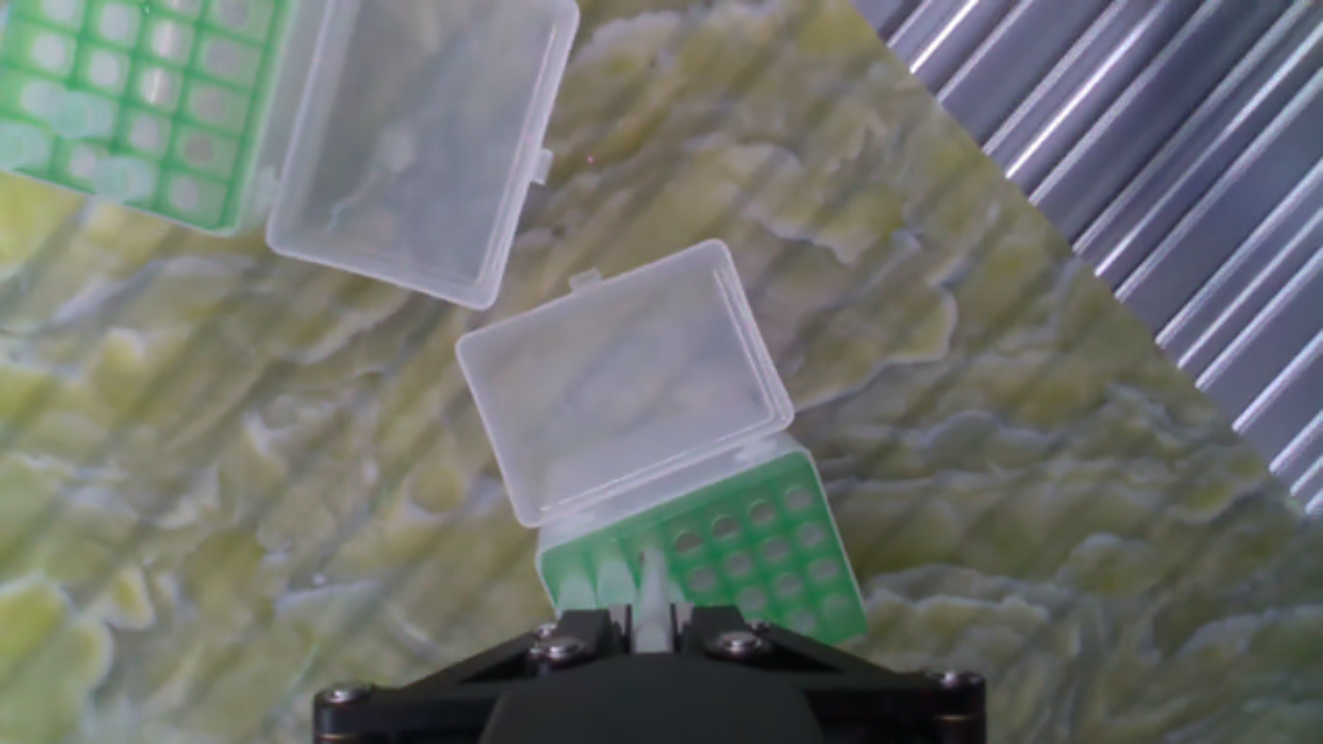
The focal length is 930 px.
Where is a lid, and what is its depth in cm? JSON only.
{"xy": [416, 162], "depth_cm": 47.6}
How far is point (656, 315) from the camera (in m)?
0.509
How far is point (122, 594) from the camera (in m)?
0.503
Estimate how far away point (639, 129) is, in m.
0.488
